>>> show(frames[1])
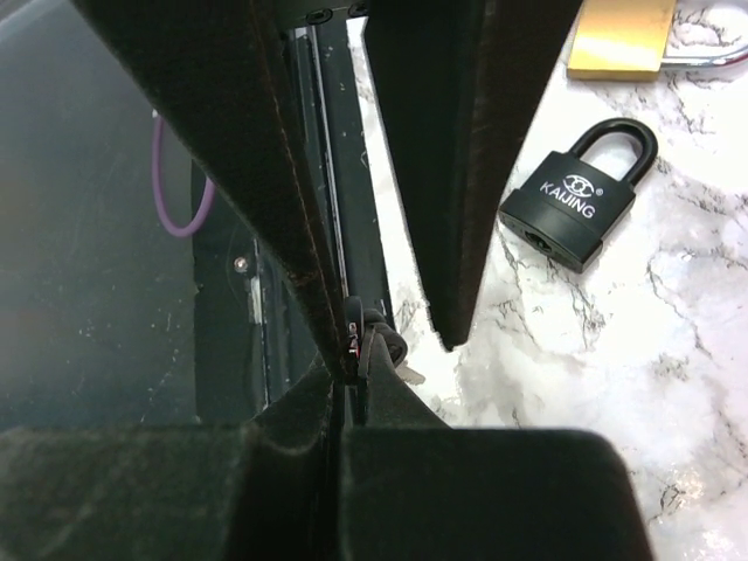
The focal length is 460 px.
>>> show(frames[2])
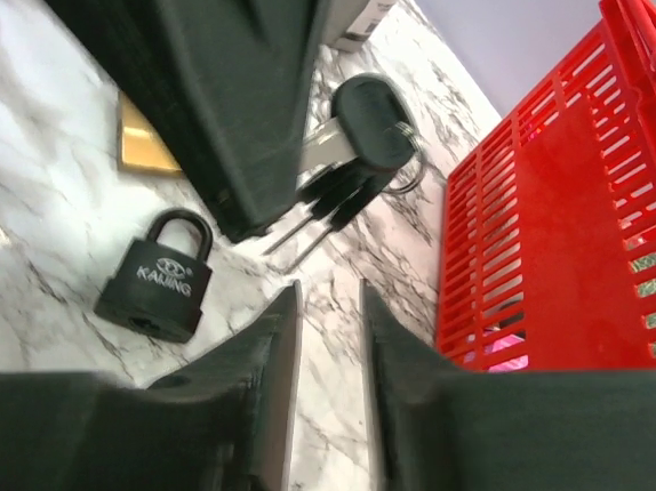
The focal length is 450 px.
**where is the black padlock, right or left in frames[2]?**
left

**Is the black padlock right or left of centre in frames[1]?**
right

